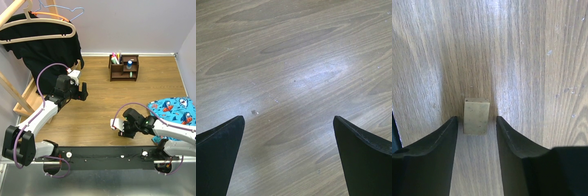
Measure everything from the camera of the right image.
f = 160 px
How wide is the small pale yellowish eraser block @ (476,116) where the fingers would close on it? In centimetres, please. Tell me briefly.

About 2.1 centimetres, judging by the image.

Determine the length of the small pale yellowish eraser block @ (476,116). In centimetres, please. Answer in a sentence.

I make the small pale yellowish eraser block @ (476,116) about 3.3 centimetres.

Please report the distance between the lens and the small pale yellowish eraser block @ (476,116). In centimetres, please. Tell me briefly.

Somewhere near 14.0 centimetres.

